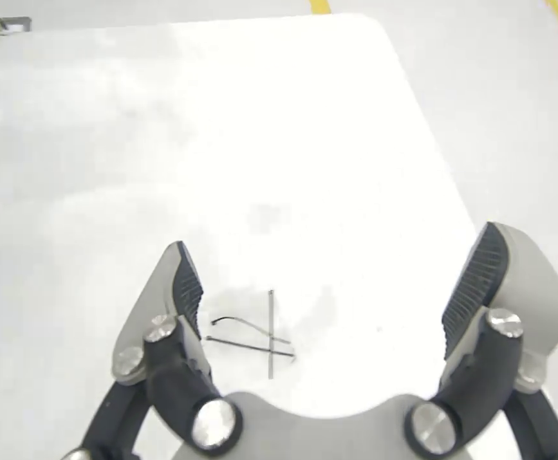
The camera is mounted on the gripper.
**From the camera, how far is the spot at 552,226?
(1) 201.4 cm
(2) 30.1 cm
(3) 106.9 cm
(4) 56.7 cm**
3

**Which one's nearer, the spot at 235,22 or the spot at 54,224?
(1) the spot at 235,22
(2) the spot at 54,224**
2

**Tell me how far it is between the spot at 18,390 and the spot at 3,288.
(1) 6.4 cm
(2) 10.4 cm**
2

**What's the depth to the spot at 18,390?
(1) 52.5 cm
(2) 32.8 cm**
2

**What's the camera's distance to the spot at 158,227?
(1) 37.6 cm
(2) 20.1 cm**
1

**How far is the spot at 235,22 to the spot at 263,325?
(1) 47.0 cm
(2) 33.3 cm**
1

